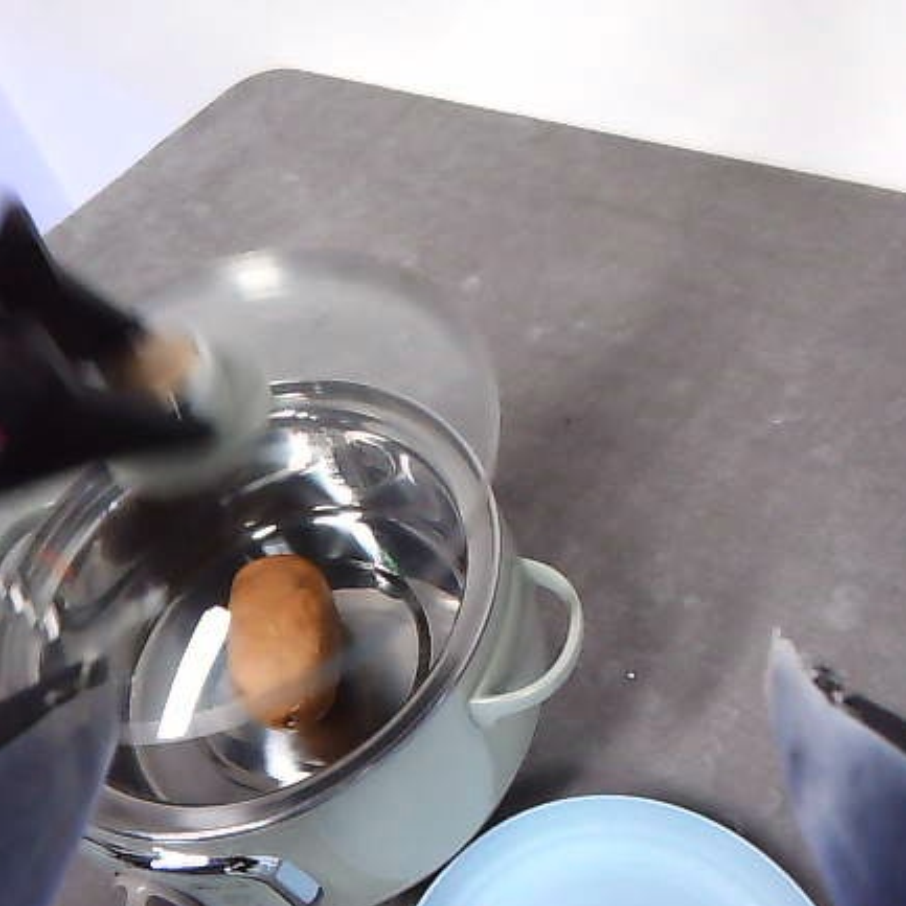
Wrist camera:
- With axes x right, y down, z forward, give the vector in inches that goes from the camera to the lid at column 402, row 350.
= (-1.3, -4.2, 26.5)
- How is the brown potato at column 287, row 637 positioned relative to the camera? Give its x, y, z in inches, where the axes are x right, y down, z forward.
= (-2.9, 2.5, 16.9)
